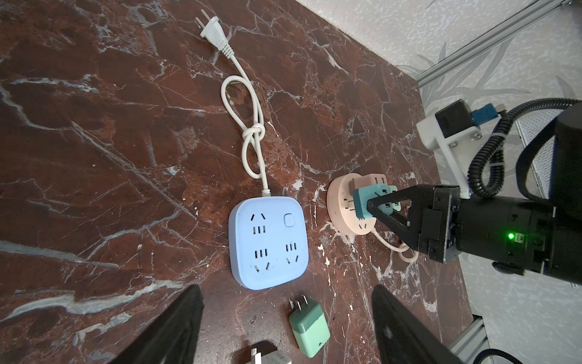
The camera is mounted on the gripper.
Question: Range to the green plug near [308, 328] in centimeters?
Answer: 25.2

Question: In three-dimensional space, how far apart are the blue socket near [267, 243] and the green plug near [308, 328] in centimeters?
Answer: 11.3

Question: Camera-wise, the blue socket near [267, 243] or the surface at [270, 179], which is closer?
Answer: blue socket near [267, 243]

